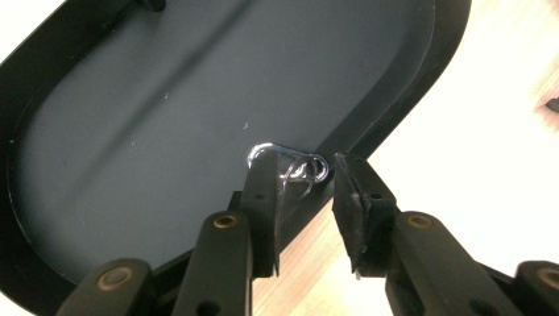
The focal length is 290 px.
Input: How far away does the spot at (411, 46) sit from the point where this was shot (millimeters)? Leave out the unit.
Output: 183
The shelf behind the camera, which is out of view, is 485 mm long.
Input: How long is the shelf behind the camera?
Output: The shelf behind the camera is 485 mm long.
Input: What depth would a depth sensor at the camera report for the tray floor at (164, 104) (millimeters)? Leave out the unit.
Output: 163
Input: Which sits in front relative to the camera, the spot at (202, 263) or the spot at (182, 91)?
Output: spot at (202, 263)
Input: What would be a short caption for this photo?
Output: Robot gripper reaching into a dark tray
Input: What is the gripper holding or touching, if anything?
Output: The gripper's fingers are open around a shiny metal loop-shaped item at the edge of the tray, and it doesn't look firmly gripped.
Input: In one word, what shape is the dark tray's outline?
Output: Oval
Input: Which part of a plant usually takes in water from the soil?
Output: The roots
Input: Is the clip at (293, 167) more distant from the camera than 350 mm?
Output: No.
